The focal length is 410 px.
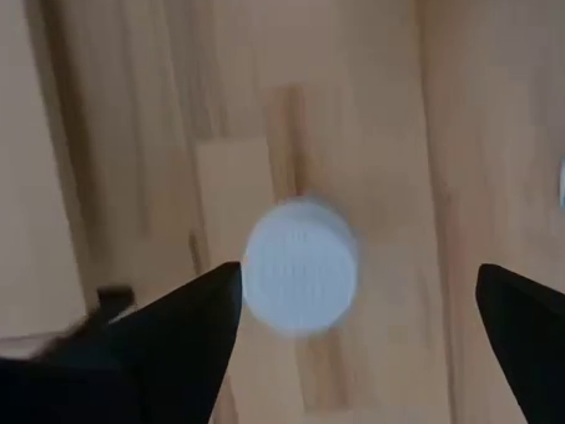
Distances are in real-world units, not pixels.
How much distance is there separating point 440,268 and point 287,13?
17.4 centimetres

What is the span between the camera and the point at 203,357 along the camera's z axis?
0.266ft

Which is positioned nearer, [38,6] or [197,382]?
[197,382]

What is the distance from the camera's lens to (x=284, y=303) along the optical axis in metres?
0.147

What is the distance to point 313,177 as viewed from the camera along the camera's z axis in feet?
0.775

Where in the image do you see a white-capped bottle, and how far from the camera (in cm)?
(299, 263), 14.5 cm

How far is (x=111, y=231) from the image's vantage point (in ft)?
0.813

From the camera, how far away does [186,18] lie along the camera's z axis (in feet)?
0.759

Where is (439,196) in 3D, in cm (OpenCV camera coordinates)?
(9.4, -0.9, 23.2)

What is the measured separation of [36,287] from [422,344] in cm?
21.2

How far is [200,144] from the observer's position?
0.239m

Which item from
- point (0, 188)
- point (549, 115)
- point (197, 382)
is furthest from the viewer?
point (549, 115)

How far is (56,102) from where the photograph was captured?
207 millimetres

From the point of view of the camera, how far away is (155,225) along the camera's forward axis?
0.246m

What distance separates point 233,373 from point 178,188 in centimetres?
11.7

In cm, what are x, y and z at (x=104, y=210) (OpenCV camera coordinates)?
(-10.2, -0.1, 24.7)

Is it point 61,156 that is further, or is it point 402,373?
point 402,373

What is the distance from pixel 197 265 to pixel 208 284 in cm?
16.0
